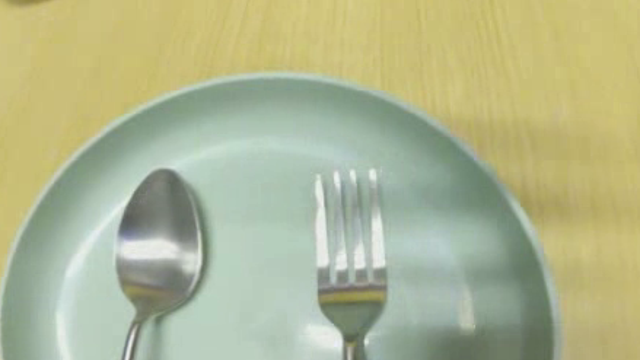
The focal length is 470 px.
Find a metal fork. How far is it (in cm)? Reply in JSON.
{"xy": [350, 252], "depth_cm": 16.2}
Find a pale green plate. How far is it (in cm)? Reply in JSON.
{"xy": [445, 143], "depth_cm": 16.1}
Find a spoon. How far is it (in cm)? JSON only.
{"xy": [149, 274], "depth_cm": 15.5}
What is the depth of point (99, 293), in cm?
15.6
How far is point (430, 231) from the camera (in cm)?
16.3
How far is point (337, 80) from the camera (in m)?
0.17
